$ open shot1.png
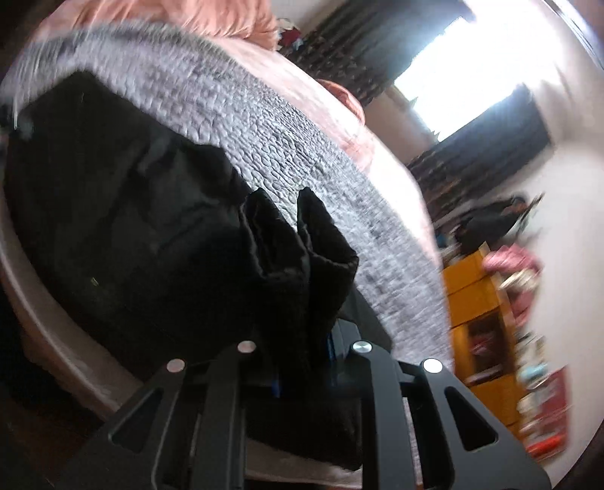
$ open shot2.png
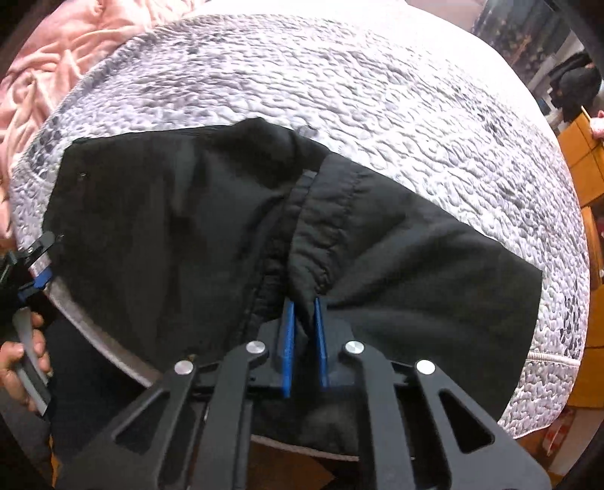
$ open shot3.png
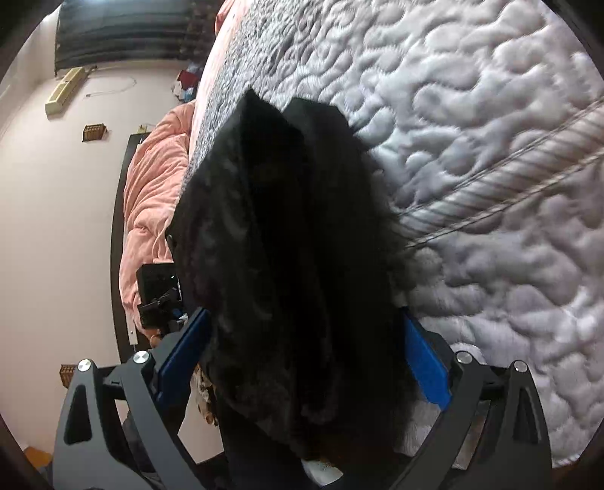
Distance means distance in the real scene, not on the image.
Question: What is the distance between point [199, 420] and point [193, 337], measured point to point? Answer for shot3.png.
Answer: ~1899 millimetres

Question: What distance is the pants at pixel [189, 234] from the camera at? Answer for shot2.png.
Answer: Around 154 millimetres.

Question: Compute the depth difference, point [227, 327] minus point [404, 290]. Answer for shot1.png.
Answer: Depth difference is -296 millimetres.

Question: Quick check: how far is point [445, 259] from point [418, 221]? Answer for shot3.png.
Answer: Around 22 millimetres.

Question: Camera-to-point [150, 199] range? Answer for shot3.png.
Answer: Estimated at 991 millimetres.

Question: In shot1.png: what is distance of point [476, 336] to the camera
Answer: 1547 millimetres or so.

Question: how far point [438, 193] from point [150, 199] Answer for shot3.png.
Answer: 1257 millimetres

